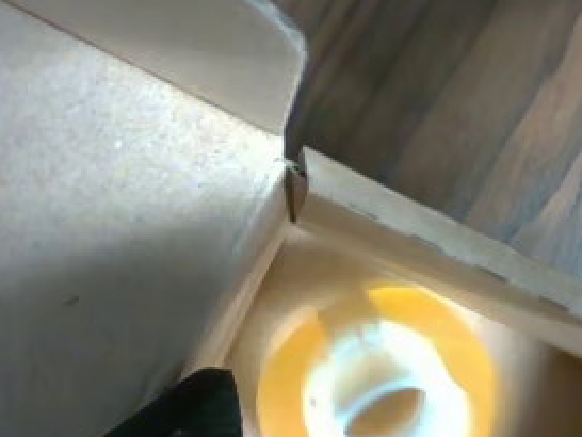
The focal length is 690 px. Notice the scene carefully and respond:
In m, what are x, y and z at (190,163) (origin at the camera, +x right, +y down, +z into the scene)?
(-0.013, -0.008, 0.097)

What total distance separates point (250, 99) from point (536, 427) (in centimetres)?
14.9

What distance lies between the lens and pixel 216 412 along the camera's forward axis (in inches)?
3.75

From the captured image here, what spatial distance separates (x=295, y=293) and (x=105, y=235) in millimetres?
100

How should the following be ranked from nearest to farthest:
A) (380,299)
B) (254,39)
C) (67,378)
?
(254,39) < (67,378) < (380,299)

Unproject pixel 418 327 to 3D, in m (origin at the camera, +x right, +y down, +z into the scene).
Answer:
(0.035, 0.030, 0.190)

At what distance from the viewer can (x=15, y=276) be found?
9.5 cm

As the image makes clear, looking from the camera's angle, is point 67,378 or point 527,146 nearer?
point 67,378

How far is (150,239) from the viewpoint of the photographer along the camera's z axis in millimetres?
96

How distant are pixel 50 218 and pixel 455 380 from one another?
0.423 ft

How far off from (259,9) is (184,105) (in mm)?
36

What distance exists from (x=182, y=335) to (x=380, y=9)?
0.448 ft

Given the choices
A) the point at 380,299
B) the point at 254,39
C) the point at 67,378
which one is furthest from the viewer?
the point at 380,299

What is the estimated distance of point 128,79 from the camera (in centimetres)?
9.6

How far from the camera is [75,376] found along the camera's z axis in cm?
9.5

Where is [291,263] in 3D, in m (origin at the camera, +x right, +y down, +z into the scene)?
(0.001, 0.012, 0.192)

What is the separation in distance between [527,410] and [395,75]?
0.342 feet

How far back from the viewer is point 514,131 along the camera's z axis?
0.655ft

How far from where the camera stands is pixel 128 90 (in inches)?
3.79

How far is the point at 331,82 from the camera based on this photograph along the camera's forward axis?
0.20 metres

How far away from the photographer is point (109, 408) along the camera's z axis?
0.10 meters

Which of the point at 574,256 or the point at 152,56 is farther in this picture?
the point at 574,256
